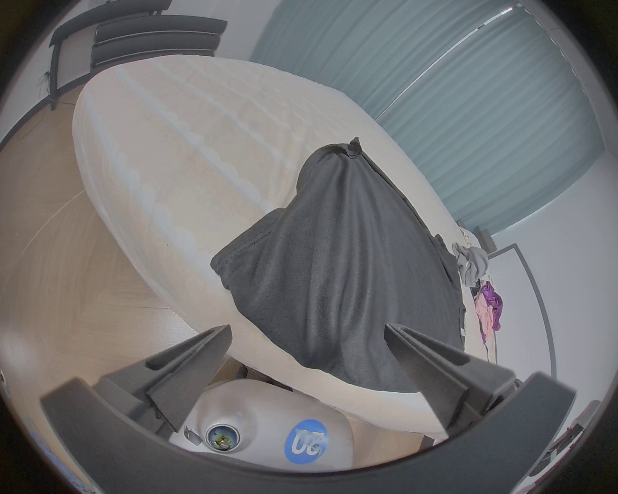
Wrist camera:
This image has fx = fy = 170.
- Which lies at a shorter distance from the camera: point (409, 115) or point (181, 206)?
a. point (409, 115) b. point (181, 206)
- b.
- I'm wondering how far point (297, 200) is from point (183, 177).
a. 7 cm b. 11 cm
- b.
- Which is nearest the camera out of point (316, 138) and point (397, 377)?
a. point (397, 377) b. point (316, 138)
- a.
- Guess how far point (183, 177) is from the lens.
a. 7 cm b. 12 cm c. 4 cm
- b.
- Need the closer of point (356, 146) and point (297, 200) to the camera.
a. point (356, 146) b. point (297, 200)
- b.
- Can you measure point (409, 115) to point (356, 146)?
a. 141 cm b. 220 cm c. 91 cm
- a.
